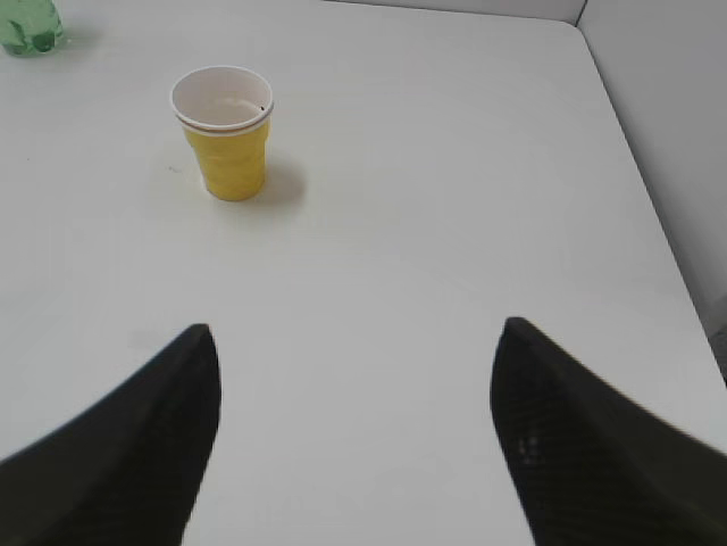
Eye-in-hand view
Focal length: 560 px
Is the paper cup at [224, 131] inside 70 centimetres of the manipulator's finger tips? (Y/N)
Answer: Y
